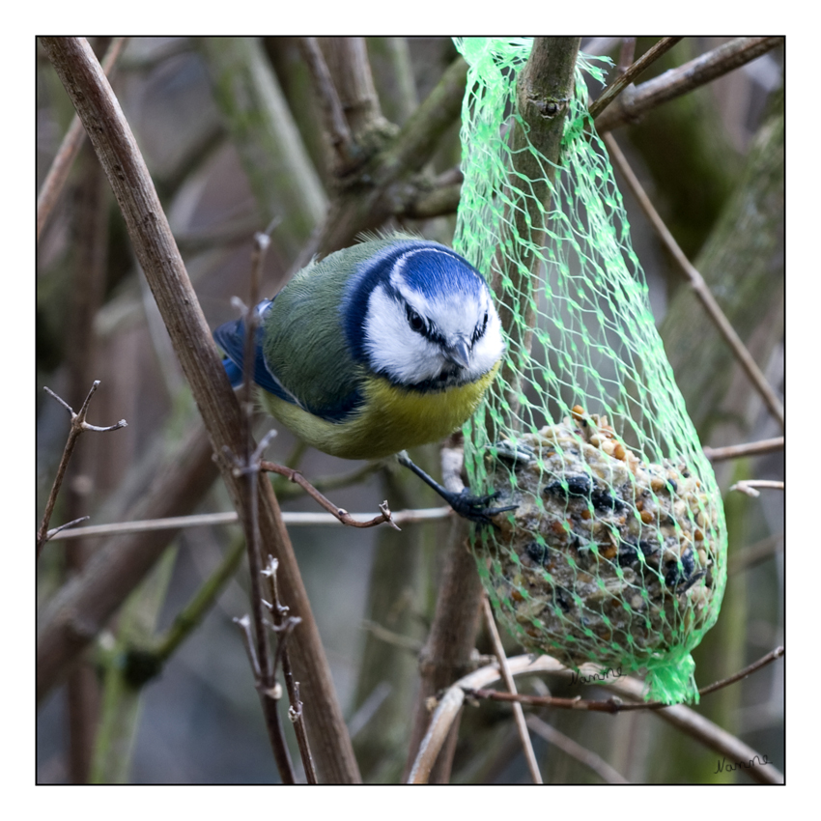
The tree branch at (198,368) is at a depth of 12.4in.
